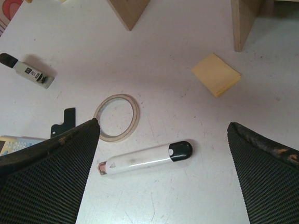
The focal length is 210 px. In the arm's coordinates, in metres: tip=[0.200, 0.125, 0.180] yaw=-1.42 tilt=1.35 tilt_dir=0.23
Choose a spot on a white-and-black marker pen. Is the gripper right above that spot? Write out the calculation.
White-and-black marker pen: at (146, 158)
Spot straight below the gripper: (204, 165)
Gap right in the image ≈ -0.086 m
Gap up in the image ≈ 0.012 m
Image right, in the arm's axes = (cos(yaw), sin(yaw)) = (cos(-1.42), sin(-1.42)) = (0.150, -0.989)
Image up, in the arm's axes = (-sin(yaw), cos(yaw)) = (0.989, 0.150)
Move = gap right × image right + gap up × image up = -0.086 × (0.150, -0.989) + 0.012 × (0.989, 0.150) = (-0.001, 0.087) m
Target = tip + move = (0.200, 0.125) + (-0.001, 0.087) = (0.199, 0.212) m
Distance to move = √((-0.001)² + 0.087²) = 0.087 m
Lined up (within 0.02 m)? 0.087 ≥ 0.02, so no
